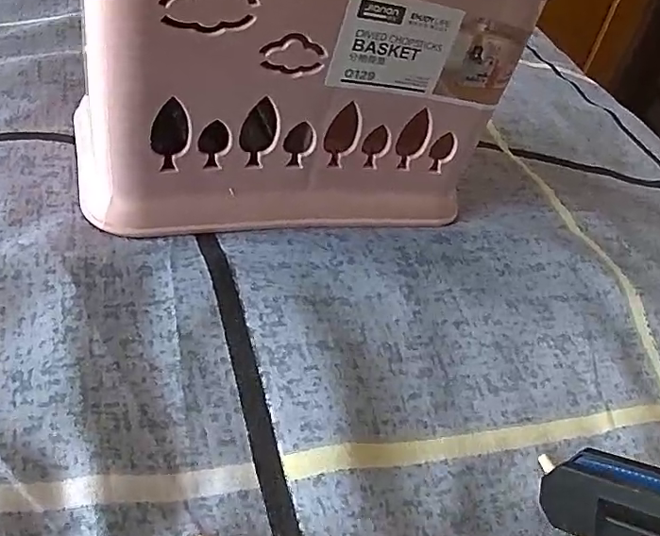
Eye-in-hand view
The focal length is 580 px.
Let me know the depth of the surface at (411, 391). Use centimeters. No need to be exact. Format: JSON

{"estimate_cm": 16}

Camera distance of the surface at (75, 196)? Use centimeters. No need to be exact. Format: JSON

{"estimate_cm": 19}

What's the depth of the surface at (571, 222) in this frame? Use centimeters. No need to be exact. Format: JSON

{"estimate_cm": 26}

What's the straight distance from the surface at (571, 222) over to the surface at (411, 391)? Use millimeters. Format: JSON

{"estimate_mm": 147}

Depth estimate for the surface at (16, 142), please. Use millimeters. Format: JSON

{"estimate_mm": 205}

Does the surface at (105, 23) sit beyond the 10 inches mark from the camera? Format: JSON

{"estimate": false}

